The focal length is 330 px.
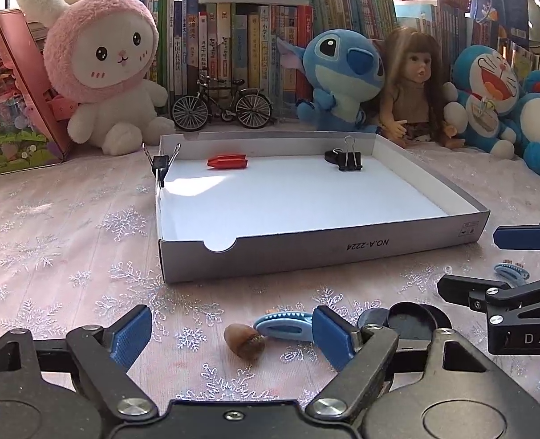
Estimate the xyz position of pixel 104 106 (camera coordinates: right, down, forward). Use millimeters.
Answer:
(-222, -158, 398)

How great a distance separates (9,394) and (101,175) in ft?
1.144

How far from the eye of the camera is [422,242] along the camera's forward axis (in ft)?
0.850

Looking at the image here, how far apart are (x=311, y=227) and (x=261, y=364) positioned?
14.3cm

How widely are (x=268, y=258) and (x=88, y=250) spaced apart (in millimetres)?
140

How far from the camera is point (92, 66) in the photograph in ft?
1.098

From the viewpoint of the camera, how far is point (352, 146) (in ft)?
1.484

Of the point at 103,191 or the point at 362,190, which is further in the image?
the point at 362,190

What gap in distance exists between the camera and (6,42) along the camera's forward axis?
0.896 ft

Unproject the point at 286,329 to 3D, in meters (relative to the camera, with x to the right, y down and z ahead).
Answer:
(0.010, 0.060, 0.177)

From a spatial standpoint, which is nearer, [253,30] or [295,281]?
[295,281]

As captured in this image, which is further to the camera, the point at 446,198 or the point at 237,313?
the point at 446,198

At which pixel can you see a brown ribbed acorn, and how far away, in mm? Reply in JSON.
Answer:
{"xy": [246, 340], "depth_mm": 164}

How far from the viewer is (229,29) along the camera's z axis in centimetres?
53.2

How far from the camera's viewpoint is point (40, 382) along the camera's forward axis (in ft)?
0.178

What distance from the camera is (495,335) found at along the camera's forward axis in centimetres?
12.8

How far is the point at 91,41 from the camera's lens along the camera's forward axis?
0.315m

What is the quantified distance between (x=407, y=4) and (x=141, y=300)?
0.830 meters
